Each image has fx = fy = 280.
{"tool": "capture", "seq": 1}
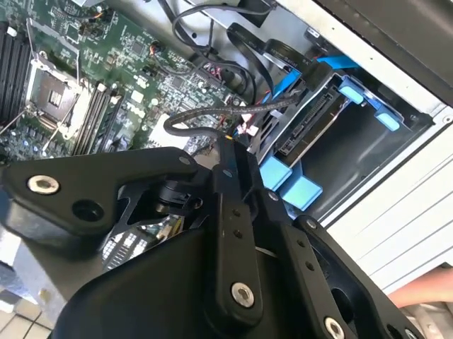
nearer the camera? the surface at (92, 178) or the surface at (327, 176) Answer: The surface at (92, 178)
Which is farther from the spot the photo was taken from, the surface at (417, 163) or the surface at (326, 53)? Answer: The surface at (417, 163)
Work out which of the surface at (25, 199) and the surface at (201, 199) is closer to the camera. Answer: The surface at (25, 199)
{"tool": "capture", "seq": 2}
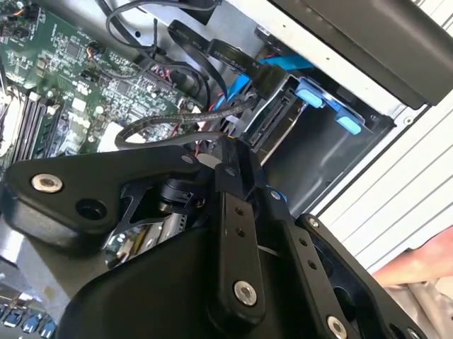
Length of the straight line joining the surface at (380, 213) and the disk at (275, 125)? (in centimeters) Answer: Roughly 29.9 cm
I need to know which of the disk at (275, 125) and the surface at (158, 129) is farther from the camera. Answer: The surface at (158, 129)
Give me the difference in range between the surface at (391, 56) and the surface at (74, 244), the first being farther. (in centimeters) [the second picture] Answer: Roughly 7.4 cm
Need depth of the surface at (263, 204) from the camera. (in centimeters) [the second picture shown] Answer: Roughly 12.0 cm
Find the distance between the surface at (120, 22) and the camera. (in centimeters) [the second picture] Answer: Roughly 28.2 cm
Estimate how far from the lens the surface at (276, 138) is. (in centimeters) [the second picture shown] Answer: Roughly 18.7 cm
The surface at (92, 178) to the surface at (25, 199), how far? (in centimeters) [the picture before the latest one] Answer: Roughly 1.9 cm
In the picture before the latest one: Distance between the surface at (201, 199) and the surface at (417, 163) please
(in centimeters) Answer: Roughly 34.5 cm
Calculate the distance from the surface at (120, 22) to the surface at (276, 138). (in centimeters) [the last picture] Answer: Roughly 21.3 cm
